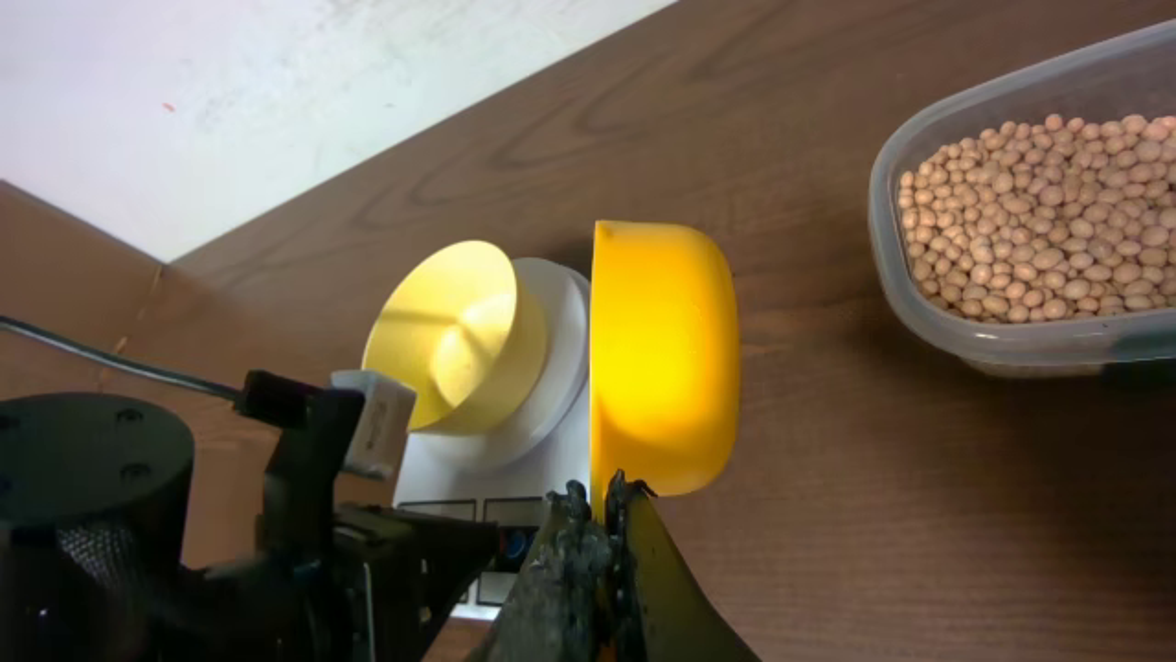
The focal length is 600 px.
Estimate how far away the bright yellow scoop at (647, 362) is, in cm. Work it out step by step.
Real size: about 2.9 cm
Edges: (590, 362), (737, 362)
Size in pixels = 737 - 590 = 147 px
Depth = focal length * real size / size in pixels = 600 * 2.9 / 147 = 11.8 cm
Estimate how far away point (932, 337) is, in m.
0.209
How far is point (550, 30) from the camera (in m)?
0.543
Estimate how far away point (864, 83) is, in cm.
36.2
